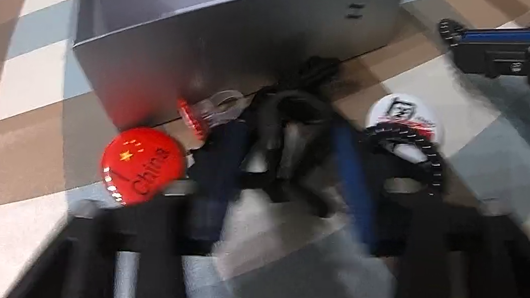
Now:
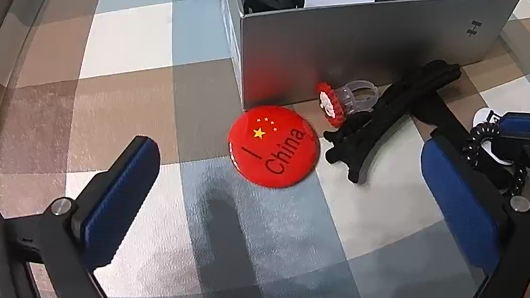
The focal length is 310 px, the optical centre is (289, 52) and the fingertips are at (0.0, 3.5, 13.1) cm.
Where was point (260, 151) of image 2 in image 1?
[127, 174]
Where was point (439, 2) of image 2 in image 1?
out of view
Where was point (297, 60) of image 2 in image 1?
[150, 78]
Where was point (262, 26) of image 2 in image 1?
[95, 52]
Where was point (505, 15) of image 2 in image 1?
out of view
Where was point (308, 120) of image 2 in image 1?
[178, 138]
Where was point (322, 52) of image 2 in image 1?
[175, 66]
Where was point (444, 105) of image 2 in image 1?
[330, 103]
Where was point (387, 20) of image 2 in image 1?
[238, 19]
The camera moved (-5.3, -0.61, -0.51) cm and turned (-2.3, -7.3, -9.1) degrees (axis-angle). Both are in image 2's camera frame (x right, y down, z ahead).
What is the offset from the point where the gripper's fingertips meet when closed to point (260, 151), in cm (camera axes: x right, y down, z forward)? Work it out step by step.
Same point in image 1: (127, 174)
Lens distortion: too large to triangulate
Estimated depth ~ 13.9 cm
Right of the camera ~ -1.4 cm
Down from the camera ~ 4.6 cm
Offset = (right, down, depth) - fingertips = (-1.4, 4.6, 13.9) - (0.0, 3.5, 13.1) = (-1.4, 1.1, 0.8) cm
If I closed now, would that point be between the fingertips? maybe
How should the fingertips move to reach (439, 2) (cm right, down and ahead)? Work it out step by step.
Same point in image 1: out of view, so can't triangulate
Estimated depth ~ 14.1 cm
Right of the camera ~ 7.5 cm
Down from the camera ~ -2.5 cm
Offset = (right, down, depth) - fingertips = (7.5, -2.5, 14.1) - (0.0, 3.5, 13.1) = (7.5, -6.0, 1.0) cm
If I closed now, would that point be between the fingertips? no
